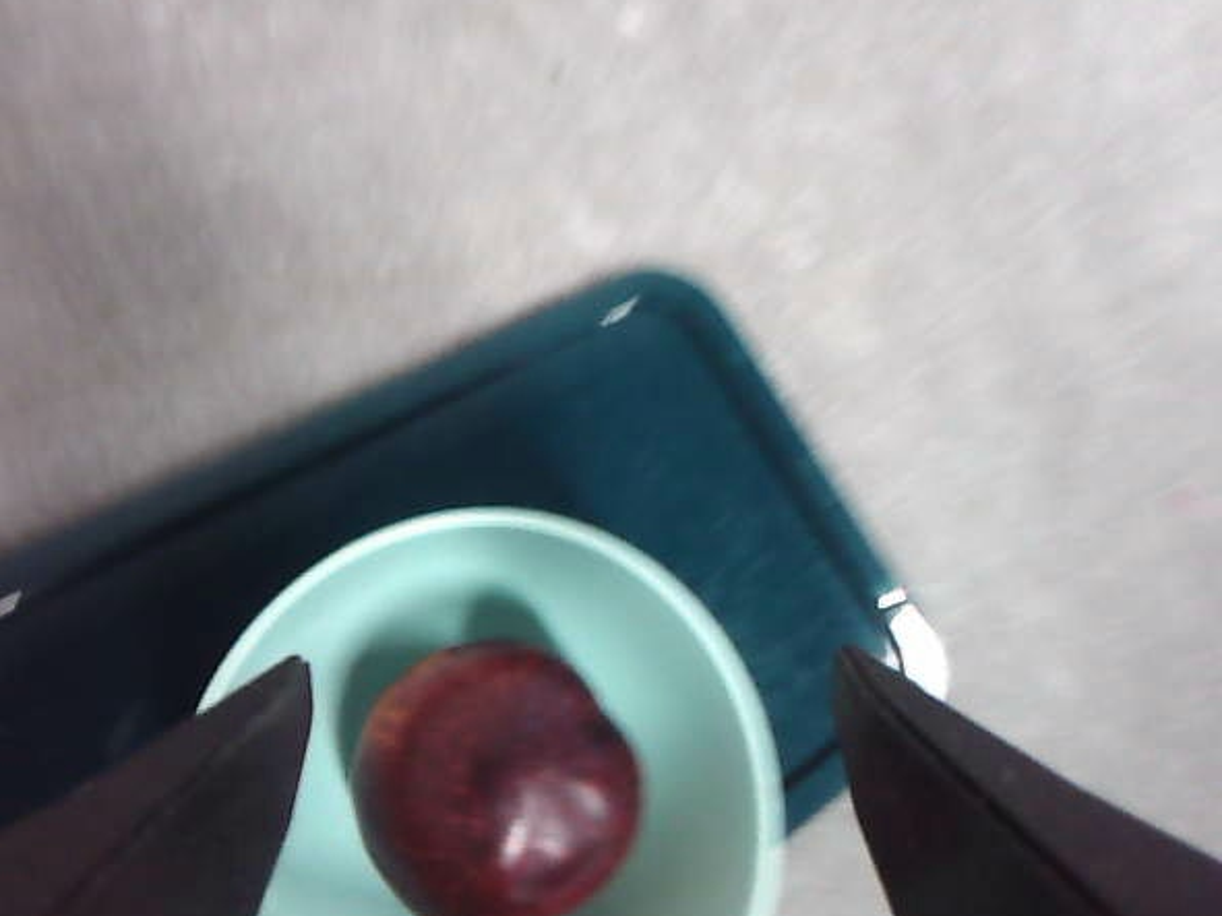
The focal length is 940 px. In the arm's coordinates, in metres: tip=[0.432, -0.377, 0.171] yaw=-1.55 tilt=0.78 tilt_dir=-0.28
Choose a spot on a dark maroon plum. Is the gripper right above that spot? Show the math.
Dark maroon plum: at (495, 788)
Spot straight below the gripper: (472, 732)
Error right in the picture ≈ 0.005 m
Error up in the picture ≈ -0.010 m
Picture right, in the arm's axes = (cos(yaw), sin(yaw)) = (cos(-1.55), sin(-1.55)) = (0.021, -1.000)
Picture up, in the arm's axes = (-sin(yaw), cos(yaw)) = (1.000, 0.021)
Move = error right × picture right + error up × picture up = 0.005 × (0.021, -1.000) + (-0.010) × (1.000, 0.021) = (-0.010, -0.005) m
Target = tip + move = (0.432, -0.377) + (-0.010, -0.005) = (0.422, -0.382) m
Length of the move = √((-0.010)² + (-0.005)²) = 0.011 m
Lined up (within 0.02 m)? 0.011 < 0.02, so yes
